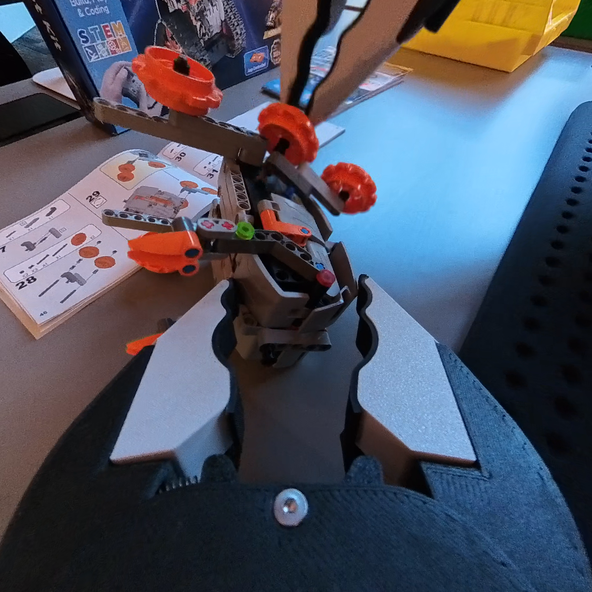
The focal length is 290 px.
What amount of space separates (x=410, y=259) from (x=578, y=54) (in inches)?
26.18

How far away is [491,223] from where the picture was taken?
0.851ft

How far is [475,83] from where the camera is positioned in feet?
1.492

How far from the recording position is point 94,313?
0.202 m

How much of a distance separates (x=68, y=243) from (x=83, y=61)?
19.7 centimetres

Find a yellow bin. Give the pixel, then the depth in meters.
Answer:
[495, 17], 0.446 meters

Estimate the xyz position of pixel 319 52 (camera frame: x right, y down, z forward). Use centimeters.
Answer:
(4.3, -43.0, 53.1)

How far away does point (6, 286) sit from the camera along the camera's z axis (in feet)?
0.696

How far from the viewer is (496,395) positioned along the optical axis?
149 mm

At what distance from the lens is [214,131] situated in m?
0.163

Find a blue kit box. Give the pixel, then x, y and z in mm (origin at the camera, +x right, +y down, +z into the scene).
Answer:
(178, 9), at (-131, -318, 337)

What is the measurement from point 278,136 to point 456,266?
6.46 inches

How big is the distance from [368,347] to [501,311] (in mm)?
137

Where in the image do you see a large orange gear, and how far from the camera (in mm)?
(174, 80), 133 mm

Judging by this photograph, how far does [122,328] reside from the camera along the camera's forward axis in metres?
0.194

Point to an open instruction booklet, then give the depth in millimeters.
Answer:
(47,244), 239 millimeters

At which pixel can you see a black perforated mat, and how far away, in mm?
[570, 296], 186 mm

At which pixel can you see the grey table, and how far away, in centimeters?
(439, 192), 28.8 centimeters

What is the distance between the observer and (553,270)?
0.200 meters

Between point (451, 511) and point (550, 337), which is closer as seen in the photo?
point (451, 511)

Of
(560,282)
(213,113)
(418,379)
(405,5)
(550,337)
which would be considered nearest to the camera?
(418,379)

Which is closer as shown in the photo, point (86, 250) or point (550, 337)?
point (550, 337)

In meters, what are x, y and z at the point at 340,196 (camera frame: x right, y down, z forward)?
(0.026, -0.057, 0.171)
